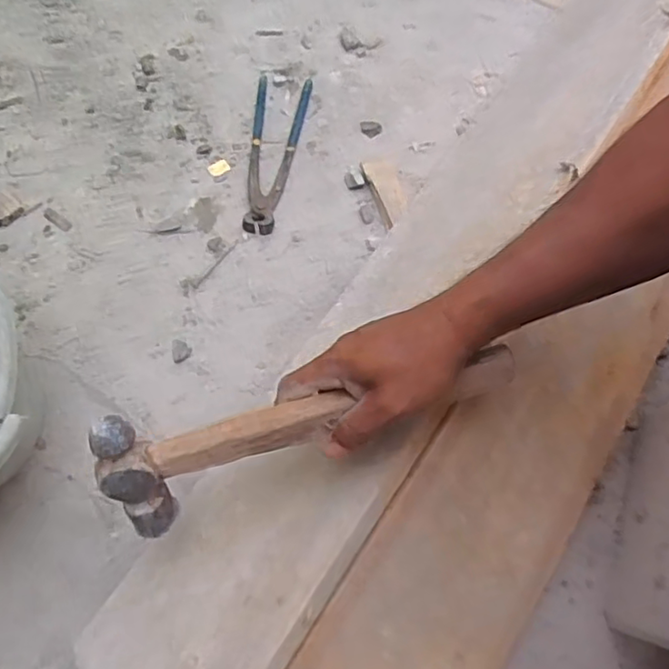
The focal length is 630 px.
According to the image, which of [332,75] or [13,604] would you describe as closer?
[13,604]

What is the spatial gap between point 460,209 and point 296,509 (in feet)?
1.050

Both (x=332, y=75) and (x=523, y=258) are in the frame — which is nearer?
(x=523, y=258)

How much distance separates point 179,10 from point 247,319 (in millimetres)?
435

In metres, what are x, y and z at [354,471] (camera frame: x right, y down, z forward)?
(0.015, 0.102, 0.484)

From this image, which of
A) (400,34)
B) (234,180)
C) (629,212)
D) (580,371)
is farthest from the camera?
(400,34)

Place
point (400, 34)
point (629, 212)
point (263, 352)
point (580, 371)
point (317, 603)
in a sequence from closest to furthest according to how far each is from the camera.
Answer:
point (629, 212), point (317, 603), point (580, 371), point (263, 352), point (400, 34)

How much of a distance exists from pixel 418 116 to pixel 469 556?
1.647 ft

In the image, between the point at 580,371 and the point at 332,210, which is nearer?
the point at 580,371

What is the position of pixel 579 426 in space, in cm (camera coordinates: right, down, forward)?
(21.6, 8.0, 56.5)

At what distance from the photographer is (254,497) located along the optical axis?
517 mm

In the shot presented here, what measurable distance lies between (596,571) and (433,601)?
180mm

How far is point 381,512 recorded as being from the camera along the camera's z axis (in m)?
0.472

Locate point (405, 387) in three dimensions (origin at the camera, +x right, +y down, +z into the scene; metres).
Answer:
(0.046, 0.034, 0.413)

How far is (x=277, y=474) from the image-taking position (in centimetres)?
51.8

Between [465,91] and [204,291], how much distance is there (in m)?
0.406

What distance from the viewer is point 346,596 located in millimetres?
461

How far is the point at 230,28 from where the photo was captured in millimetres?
774

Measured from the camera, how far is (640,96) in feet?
2.031

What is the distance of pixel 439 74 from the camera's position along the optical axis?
2.563ft

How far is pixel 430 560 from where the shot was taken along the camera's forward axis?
49.9cm

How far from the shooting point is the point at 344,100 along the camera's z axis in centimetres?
75.6

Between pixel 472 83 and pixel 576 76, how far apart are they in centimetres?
14.1
